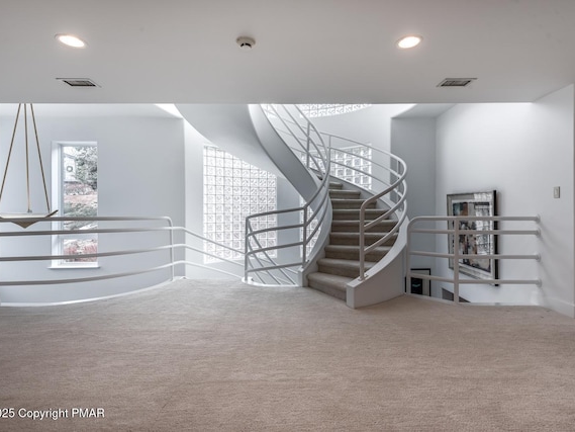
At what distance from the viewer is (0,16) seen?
2.09 meters

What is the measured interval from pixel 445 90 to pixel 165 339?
3515mm

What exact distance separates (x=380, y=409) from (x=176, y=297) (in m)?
2.91

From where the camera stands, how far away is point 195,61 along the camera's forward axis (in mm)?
2679

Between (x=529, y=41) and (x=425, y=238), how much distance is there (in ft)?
13.9

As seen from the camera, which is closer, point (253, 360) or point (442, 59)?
point (253, 360)

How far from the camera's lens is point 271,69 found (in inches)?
111

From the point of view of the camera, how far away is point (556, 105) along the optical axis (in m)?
3.20

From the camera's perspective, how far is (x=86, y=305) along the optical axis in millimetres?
3686

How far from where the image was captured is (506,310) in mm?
3292

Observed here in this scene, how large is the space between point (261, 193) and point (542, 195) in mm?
5645

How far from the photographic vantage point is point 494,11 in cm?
191

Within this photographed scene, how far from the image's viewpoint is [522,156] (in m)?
3.69

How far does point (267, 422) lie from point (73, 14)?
2.59 metres

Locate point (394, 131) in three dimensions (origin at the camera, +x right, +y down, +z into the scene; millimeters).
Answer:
(2069, -1637, 6131)

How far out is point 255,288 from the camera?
14.1 feet

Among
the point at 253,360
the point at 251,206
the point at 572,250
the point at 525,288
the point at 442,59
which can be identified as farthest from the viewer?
the point at 251,206

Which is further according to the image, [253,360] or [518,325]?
[518,325]

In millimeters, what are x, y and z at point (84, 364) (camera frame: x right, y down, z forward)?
(-1341, 983, 2195)

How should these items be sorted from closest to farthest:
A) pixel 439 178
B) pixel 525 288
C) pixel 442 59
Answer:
1. pixel 442 59
2. pixel 525 288
3. pixel 439 178

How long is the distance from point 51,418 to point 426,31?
313 centimetres

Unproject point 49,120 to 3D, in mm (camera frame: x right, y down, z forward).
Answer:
(-4480, -1789, 6270)

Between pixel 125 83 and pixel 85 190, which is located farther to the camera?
pixel 85 190
